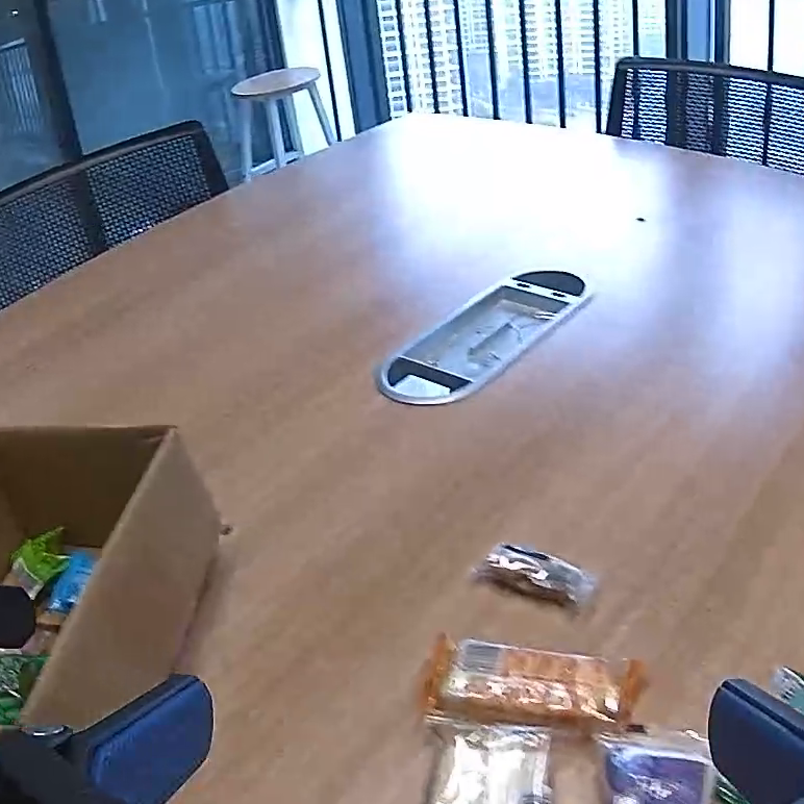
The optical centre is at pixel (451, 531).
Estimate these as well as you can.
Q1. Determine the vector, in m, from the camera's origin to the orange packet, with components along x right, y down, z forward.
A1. [0.035, 0.087, 0.364]

